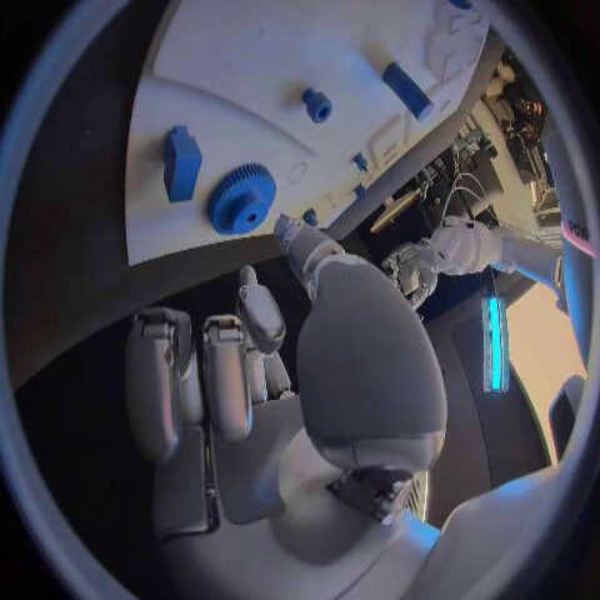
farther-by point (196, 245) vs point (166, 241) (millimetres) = 34
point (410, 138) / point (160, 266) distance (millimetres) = 384
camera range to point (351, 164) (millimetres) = 197
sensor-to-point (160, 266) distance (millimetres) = 137
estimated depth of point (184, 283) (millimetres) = 191
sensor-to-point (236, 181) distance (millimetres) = 101
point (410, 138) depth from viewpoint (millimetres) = 193
